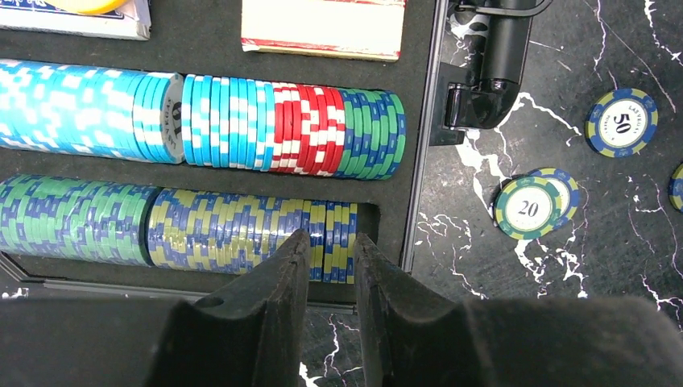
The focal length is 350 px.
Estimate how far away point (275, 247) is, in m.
0.152
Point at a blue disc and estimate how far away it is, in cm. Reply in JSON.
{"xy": [186, 121], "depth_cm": 13.8}
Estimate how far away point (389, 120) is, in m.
0.141
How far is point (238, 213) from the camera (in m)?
0.153
